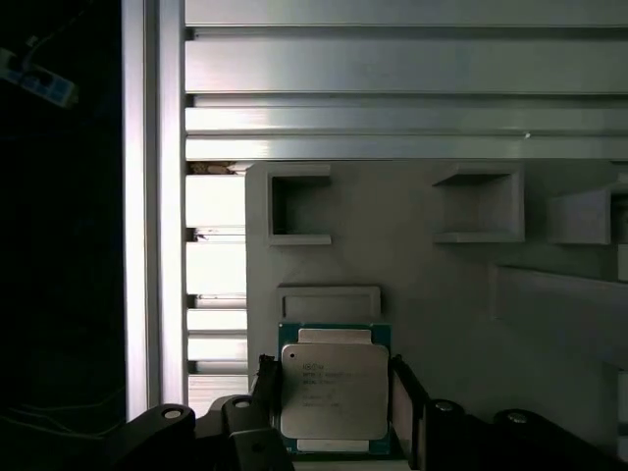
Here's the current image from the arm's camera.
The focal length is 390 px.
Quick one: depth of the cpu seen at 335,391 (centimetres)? around 15 cm
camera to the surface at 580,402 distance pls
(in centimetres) around 23 cm
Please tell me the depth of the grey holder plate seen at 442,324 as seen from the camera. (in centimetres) around 23 cm
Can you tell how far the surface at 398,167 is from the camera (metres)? around 0.22 m
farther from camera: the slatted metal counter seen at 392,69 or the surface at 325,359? the slatted metal counter seen at 392,69
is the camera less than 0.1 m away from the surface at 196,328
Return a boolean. false
